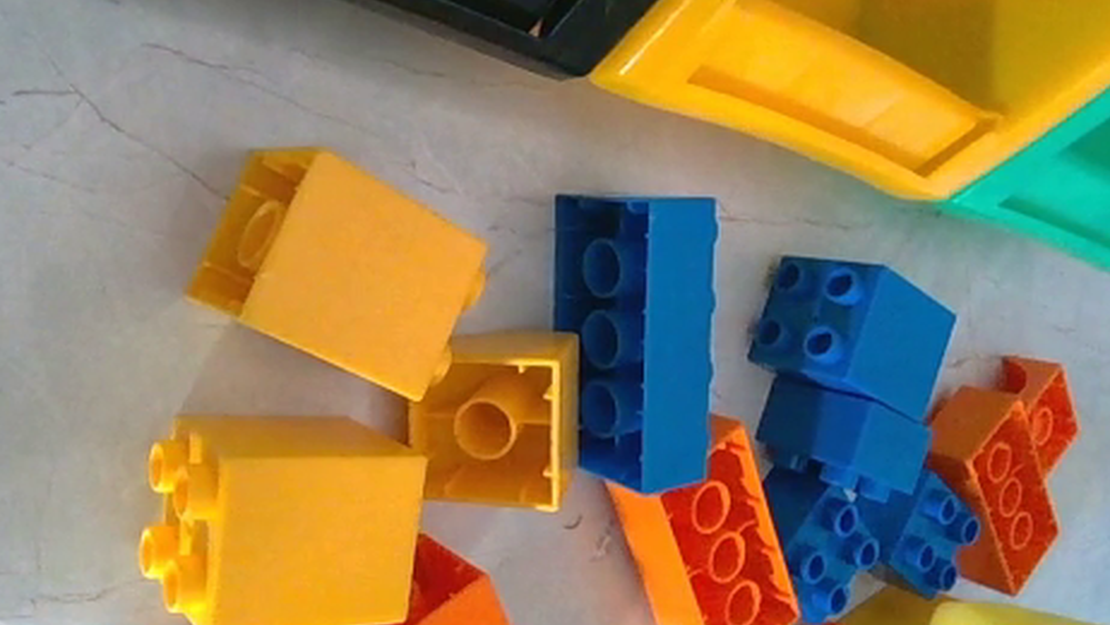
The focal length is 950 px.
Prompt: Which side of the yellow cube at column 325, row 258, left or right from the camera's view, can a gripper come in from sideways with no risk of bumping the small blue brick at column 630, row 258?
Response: Left

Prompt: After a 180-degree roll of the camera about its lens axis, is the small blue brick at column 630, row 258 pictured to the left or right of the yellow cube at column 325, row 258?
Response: Left

